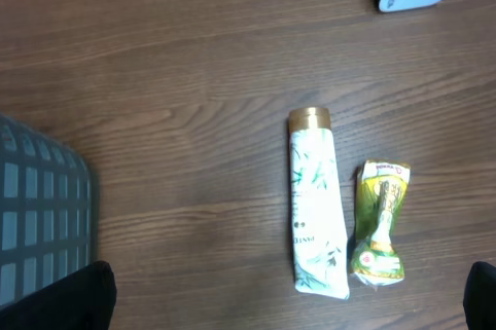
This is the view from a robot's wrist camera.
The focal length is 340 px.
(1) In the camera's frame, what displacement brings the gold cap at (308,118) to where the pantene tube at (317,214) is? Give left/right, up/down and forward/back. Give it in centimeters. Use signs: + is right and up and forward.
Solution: [+0.9, -10.5, -1.6]
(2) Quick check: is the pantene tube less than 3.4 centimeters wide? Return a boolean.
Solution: False
